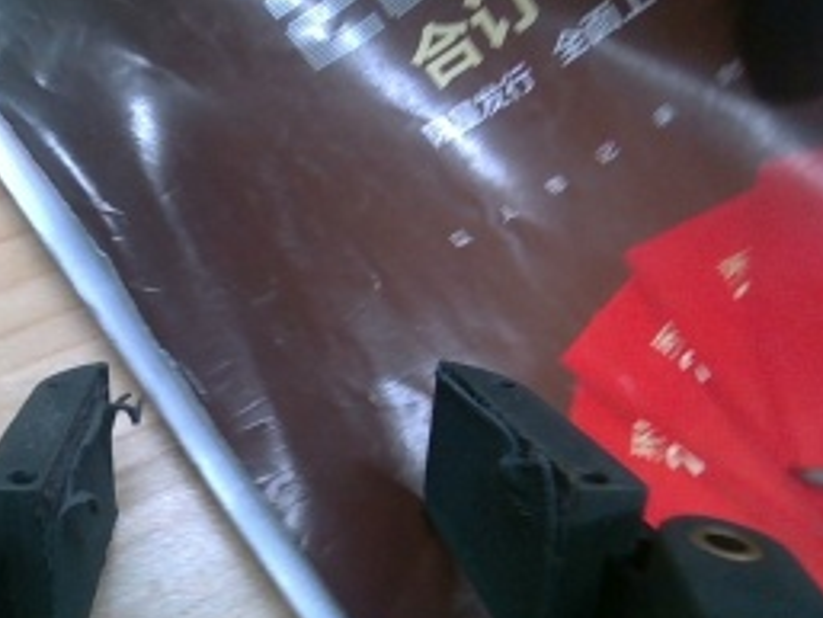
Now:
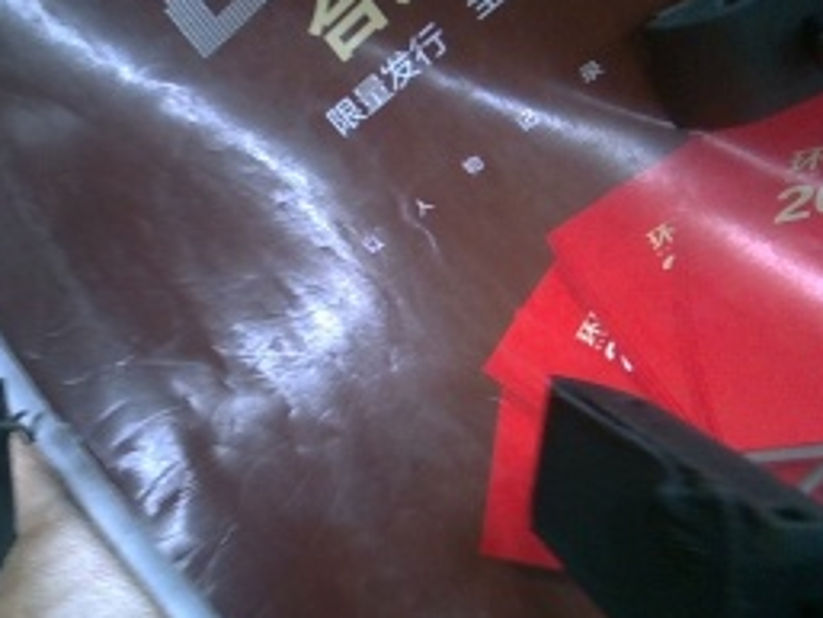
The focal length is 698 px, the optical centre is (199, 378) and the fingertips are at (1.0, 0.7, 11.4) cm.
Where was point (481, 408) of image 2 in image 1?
[558, 395]
